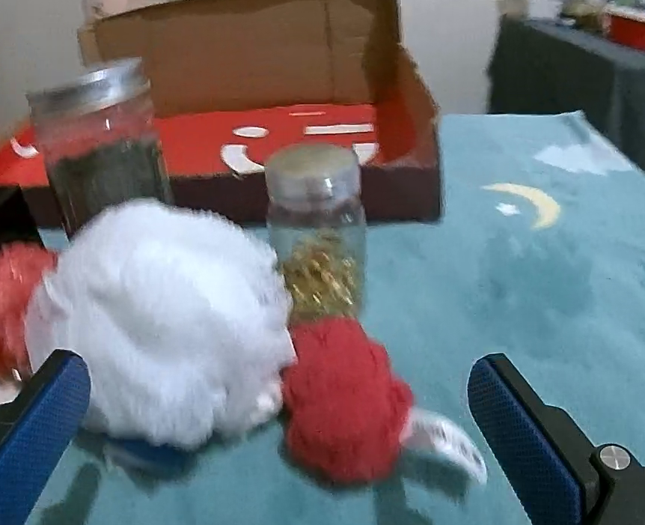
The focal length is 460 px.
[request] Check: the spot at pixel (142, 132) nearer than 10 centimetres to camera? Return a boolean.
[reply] false
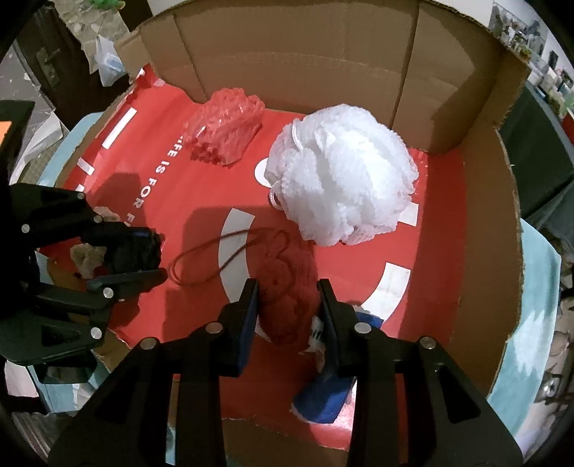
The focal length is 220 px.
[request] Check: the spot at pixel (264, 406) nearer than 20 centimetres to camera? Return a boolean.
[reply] true
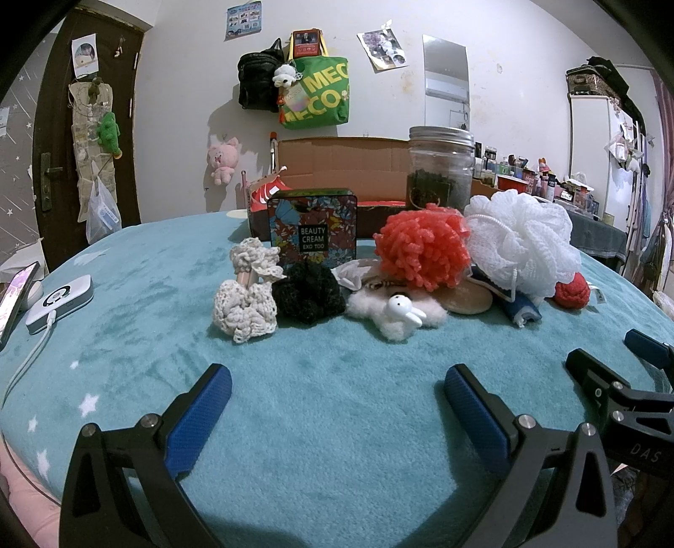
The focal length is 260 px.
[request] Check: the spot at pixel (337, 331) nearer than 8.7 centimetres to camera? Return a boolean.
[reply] false
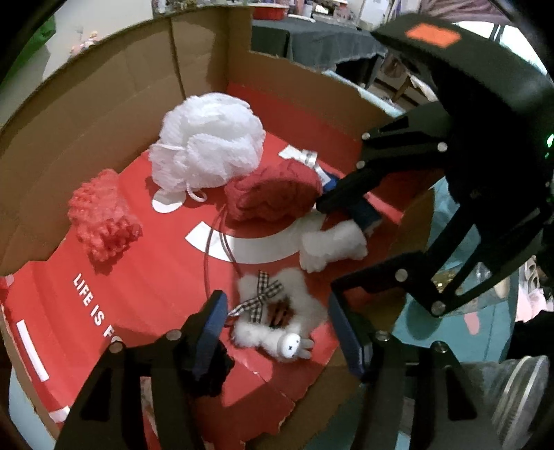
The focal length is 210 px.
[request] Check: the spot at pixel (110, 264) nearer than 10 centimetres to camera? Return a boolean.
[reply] false
